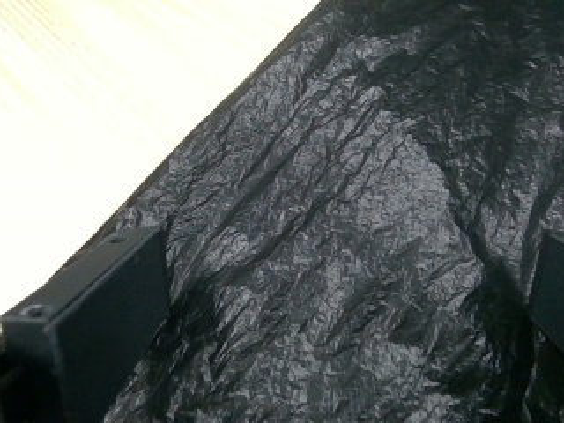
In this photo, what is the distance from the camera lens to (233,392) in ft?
0.298

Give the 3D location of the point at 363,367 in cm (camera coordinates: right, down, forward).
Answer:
(2.0, 3.8, 9.2)

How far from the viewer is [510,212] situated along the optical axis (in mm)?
104

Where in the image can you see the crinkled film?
[360,230]

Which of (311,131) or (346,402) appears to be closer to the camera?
(346,402)

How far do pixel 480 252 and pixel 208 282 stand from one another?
0.239 ft

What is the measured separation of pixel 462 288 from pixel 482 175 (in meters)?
0.035

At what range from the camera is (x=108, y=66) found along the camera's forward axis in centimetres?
13.9

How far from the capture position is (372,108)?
0.121m

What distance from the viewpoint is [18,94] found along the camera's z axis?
0.135 meters

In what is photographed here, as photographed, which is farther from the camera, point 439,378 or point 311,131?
point 311,131

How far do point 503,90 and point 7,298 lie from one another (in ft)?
0.519

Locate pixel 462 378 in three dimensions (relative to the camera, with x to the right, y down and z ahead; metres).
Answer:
(0.044, 0.041, 0.090)

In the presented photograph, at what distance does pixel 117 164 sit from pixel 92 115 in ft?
0.076

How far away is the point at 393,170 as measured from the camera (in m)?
0.112

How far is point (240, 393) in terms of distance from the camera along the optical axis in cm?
9.1

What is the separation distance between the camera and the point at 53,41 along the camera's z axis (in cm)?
14.7
